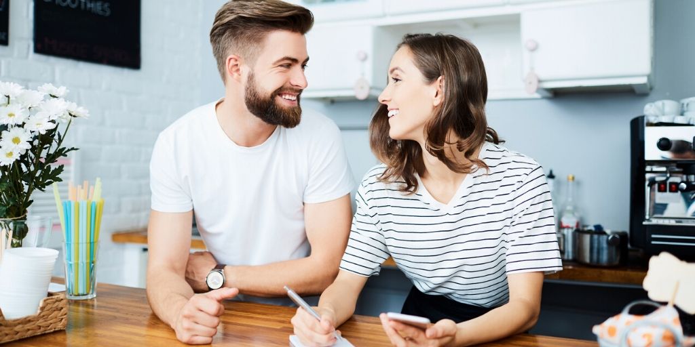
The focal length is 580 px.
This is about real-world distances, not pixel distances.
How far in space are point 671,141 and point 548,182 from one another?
0.59 metres

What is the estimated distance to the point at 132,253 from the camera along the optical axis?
2846mm

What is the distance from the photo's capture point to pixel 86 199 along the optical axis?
1512 mm

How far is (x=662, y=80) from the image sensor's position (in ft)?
7.70

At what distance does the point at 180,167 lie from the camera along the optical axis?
165 cm

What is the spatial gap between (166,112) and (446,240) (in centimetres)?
217

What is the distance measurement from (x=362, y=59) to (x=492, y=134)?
3.47 ft

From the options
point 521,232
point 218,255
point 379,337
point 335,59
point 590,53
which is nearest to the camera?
point 379,337

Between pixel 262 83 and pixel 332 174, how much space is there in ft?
1.09

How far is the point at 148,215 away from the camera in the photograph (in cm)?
304

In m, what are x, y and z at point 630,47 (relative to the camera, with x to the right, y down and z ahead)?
(1.01, -0.45, 2.08)

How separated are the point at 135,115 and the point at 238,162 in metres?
1.46

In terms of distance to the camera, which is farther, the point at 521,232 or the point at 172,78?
the point at 172,78

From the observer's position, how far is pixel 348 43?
2.59 metres

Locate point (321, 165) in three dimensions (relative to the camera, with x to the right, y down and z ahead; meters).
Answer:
(-0.08, -0.02, 1.70)

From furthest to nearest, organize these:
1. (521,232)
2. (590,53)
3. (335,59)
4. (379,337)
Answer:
(335,59), (590,53), (521,232), (379,337)

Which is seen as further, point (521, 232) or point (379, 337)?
point (521, 232)

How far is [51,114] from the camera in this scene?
4.06 ft

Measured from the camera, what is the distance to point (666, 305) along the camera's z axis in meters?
0.79

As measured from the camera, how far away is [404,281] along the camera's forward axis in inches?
109

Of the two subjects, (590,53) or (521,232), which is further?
(590,53)

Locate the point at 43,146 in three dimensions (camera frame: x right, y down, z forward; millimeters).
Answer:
(-662, -58, 1272)

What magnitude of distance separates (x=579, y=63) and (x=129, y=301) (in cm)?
173
